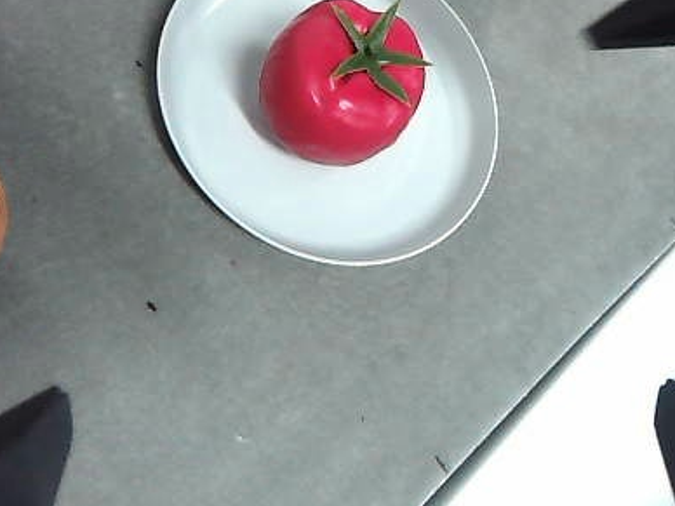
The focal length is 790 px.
fingertip move to the tomato seen at column 340, row 84: left: 1 inch, then up: 0 inches, then forward: 10 inches
